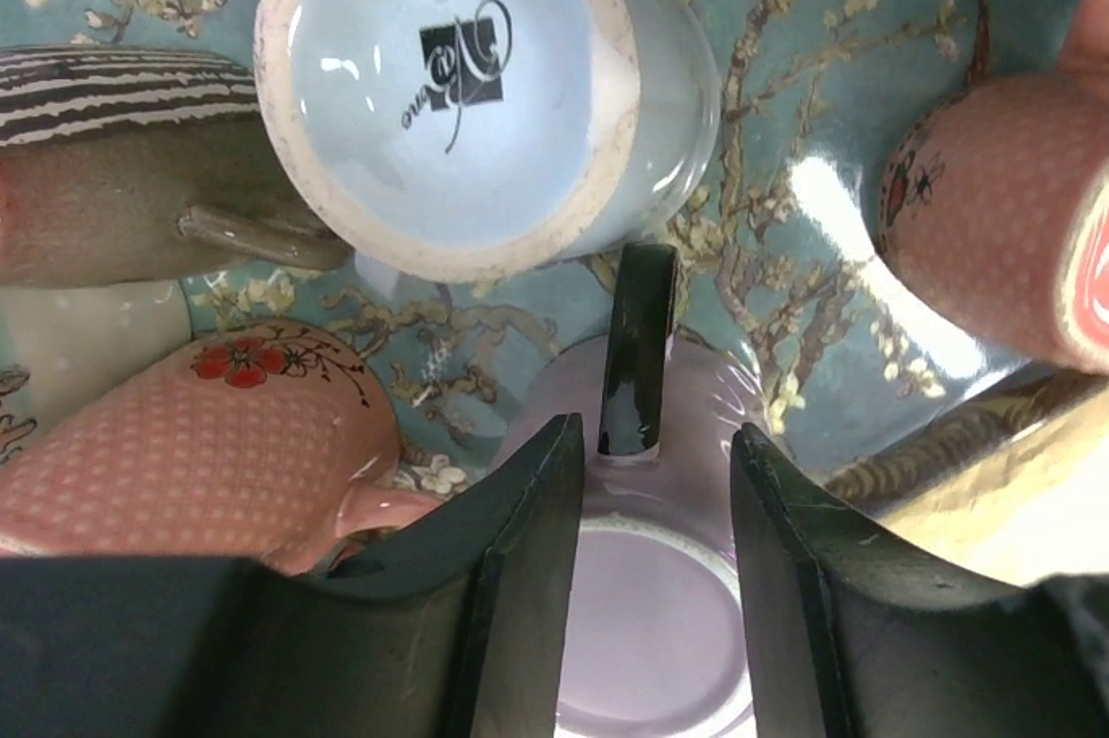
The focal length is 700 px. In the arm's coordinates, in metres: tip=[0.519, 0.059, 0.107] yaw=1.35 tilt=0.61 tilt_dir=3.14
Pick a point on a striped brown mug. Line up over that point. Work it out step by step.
Striped brown mug: at (123, 186)
Going straight down, the gripper lands at: (662, 413)
Error right in the picture ≈ -0.127 m
Error up in the picture ≈ 0.051 m
Picture right, in the arm's axes = (cos(yaw), sin(yaw)) = (cos(1.35), sin(1.35)) = (0.219, 0.976)
Picture up, in the arm's axes = (-sin(yaw), cos(yaw)) = (-0.976, 0.219)
Move = error right × picture right + error up × picture up = -0.127 × (0.219, 0.976) + 0.051 × (-0.976, 0.219) = (-0.078, -0.113) m
Goal = tip + move = (0.519, 0.059) + (-0.078, -0.113) = (0.441, -0.054) m
Length of the move = √((-0.078)² + (-0.113)²) = 0.137 m
Lined up already (within 0.02 m)? 0.137 ≥ 0.02, so no
